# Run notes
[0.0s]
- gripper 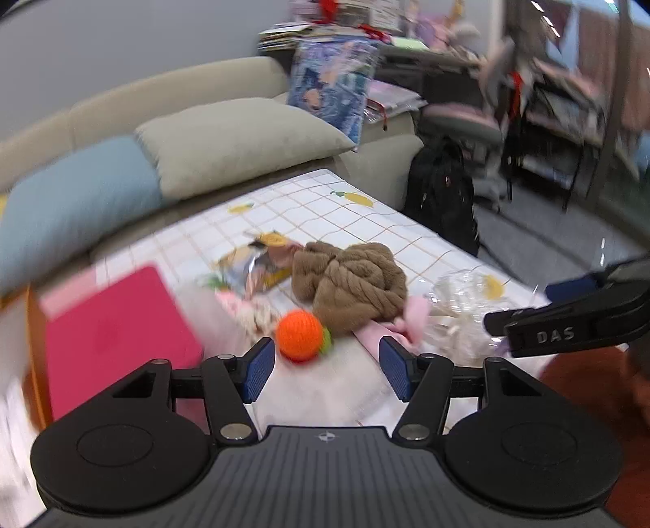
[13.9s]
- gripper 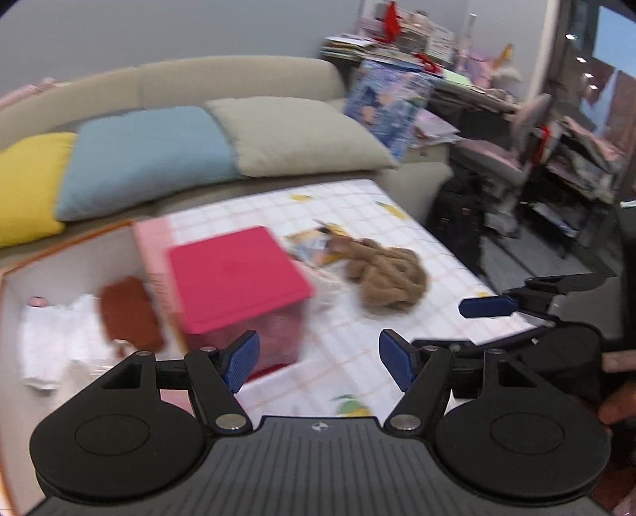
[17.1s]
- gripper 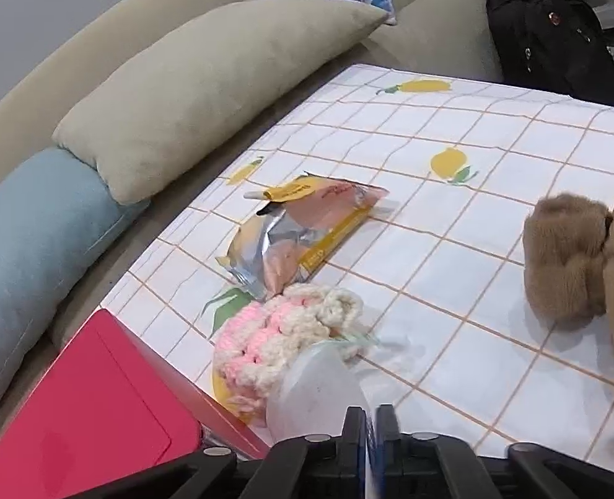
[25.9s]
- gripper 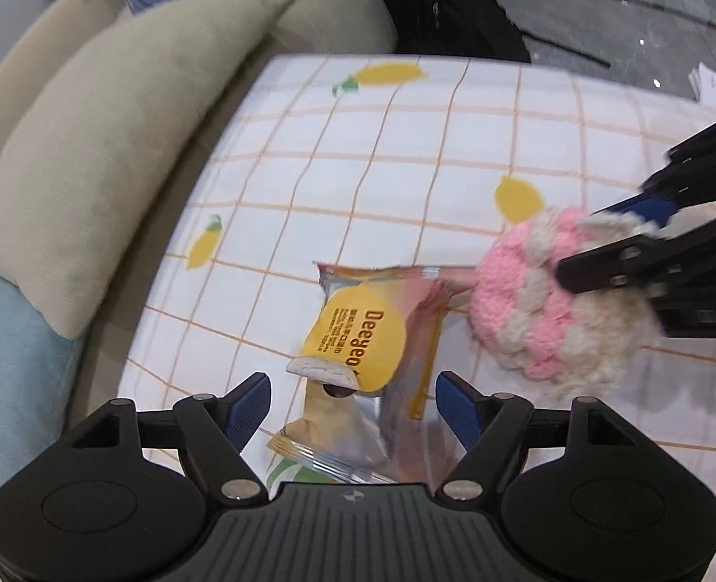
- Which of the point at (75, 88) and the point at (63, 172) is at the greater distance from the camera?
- The point at (75, 88).
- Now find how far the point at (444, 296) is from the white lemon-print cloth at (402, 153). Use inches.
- Approximately 4.6 in.
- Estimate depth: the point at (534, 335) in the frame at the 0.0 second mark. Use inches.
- Approximately 5.3 in.
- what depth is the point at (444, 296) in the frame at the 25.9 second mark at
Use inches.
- Approximately 7.3 in.
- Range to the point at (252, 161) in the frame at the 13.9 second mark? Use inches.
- Approximately 23.3 in.
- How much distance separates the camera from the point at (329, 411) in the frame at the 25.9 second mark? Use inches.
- Approximately 6.2 in.
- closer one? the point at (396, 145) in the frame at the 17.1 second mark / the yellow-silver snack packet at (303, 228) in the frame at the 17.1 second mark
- The yellow-silver snack packet at (303, 228) in the frame at the 17.1 second mark.
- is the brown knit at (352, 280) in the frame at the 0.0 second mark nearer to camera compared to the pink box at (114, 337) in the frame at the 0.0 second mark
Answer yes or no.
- No.
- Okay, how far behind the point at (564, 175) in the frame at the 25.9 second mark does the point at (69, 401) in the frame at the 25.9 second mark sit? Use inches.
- Approximately 3.1 in.
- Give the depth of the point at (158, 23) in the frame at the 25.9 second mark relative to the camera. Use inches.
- Approximately 12.1 in.
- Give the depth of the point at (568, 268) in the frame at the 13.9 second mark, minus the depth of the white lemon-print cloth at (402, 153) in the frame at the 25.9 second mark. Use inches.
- 44.7 in.
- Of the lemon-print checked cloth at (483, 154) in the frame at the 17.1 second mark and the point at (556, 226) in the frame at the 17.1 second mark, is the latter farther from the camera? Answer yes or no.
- No.
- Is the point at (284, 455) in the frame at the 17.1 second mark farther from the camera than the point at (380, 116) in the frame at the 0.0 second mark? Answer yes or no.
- No.
